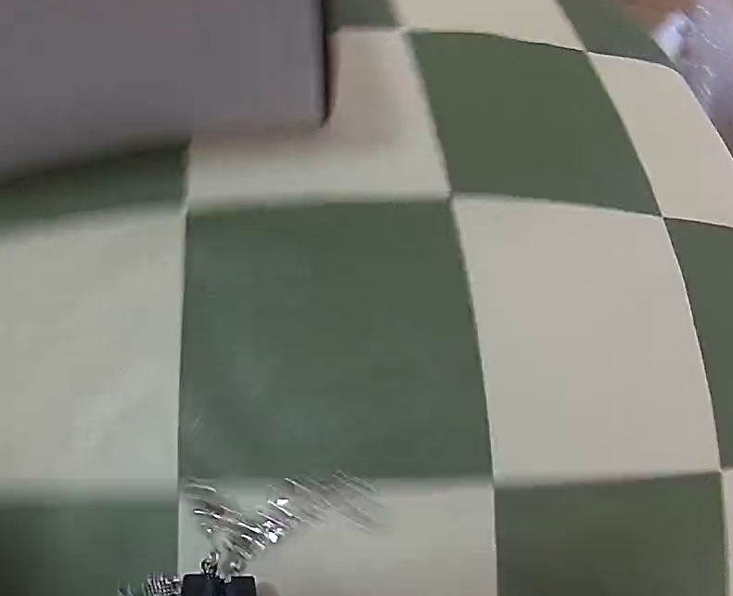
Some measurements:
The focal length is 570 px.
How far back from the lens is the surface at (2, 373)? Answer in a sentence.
The surface at (2, 373) sits about 11.6cm away.
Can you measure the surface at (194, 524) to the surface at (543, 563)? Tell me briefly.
Around 7.6cm.
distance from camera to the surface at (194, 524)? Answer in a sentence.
The camera is 10.6cm from the surface at (194, 524).
